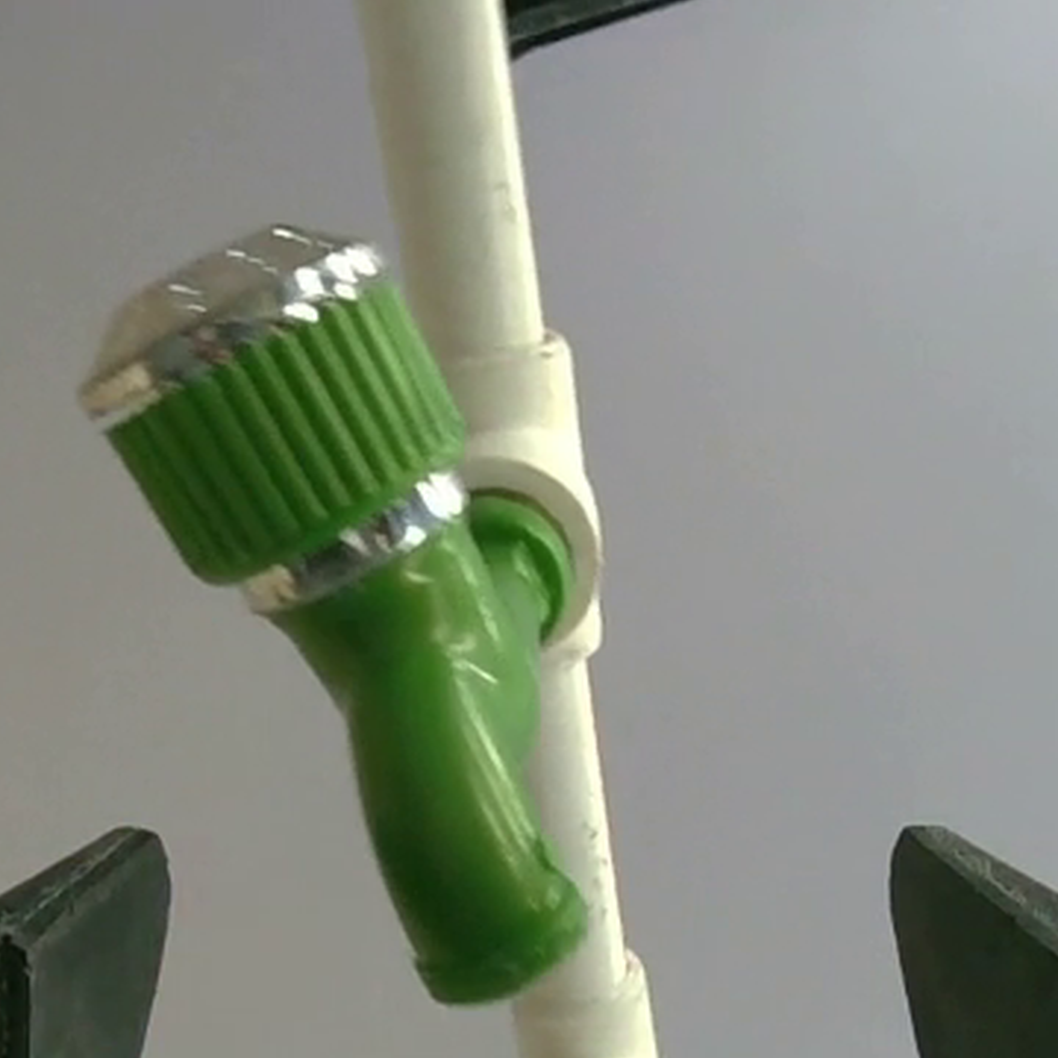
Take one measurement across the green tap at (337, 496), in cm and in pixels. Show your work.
Actual span ≈ 8.0 cm
Edge pixels: (198, 259), (584, 915)
Apparent span = √((584 − 198)² + (915 − 259)²) = 761 px
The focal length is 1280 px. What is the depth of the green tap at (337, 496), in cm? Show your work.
Distance from the camera = focal length × actual span ÷ apparent span = 1280 × 8.0 ÷ 761 = 13.5 cm
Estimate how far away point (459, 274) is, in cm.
22.6
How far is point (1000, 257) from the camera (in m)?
0.668
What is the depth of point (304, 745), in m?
0.681
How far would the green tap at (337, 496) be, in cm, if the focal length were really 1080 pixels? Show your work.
Distance from the camera = focal length × actual span ÷ apparent span = 1080 × 8.0 ÷ 761 = 11.4 cm
